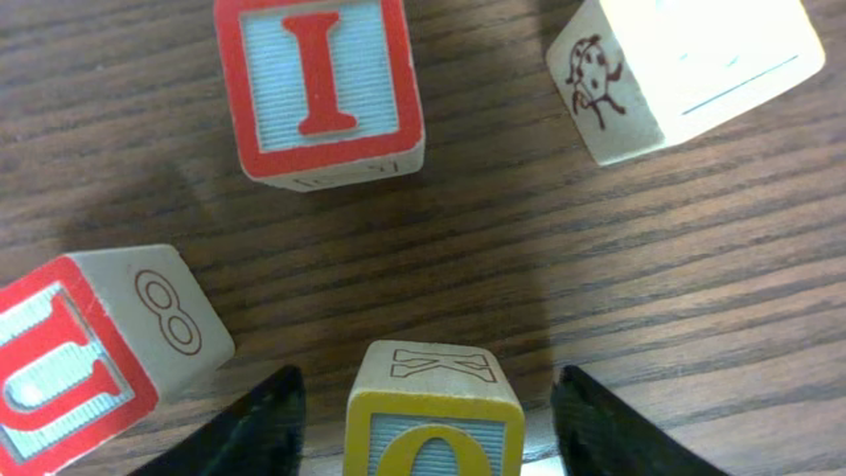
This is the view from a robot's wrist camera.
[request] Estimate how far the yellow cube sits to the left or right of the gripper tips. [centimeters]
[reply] Right: 0.3 centimeters
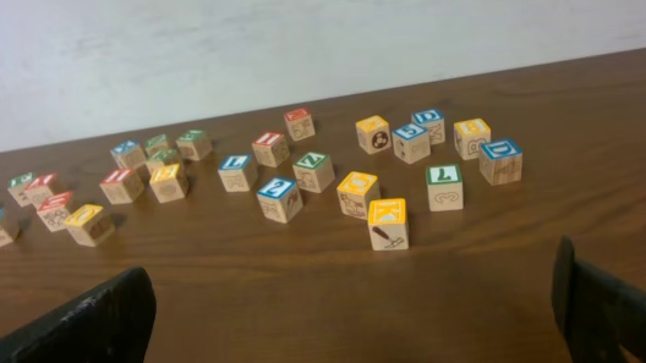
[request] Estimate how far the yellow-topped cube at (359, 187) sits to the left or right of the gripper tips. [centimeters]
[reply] Right: 1.0 centimeters
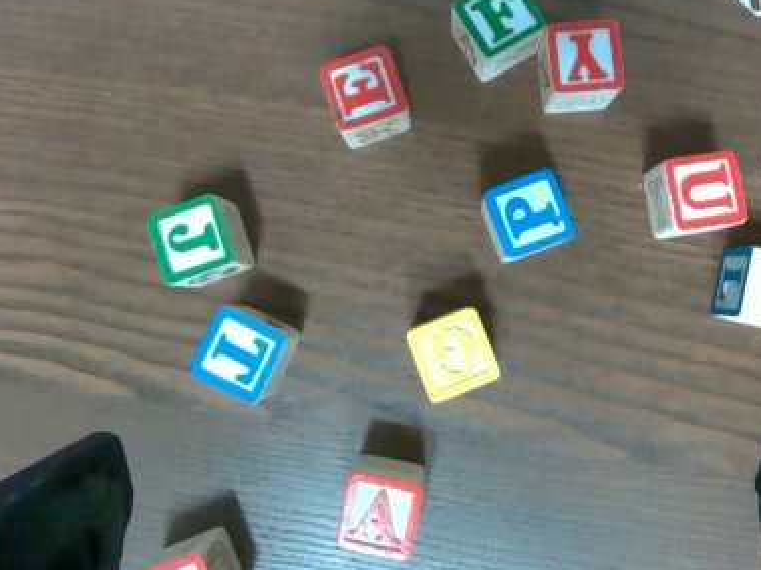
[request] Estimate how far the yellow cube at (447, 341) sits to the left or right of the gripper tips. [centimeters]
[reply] Right: 0.5 centimeters
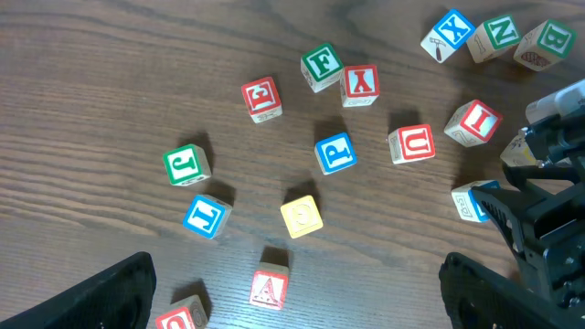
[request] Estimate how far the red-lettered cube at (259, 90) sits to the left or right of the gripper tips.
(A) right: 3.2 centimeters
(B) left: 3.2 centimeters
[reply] (B) left: 3.2 centimeters
